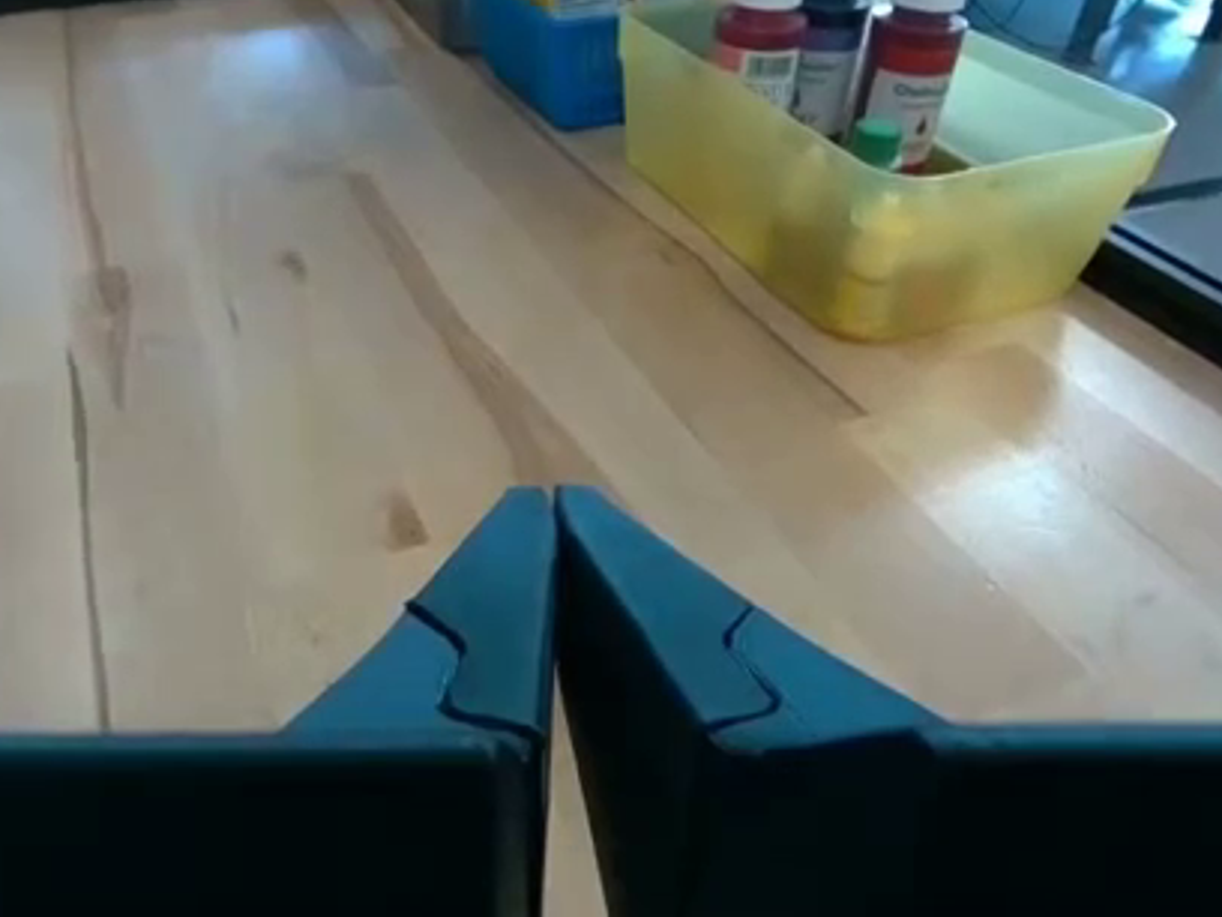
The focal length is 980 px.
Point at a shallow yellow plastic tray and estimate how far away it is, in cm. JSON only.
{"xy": [906, 256], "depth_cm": 31.0}
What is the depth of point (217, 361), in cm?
32.5
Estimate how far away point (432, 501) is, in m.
0.274
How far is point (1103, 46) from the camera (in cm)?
287.1
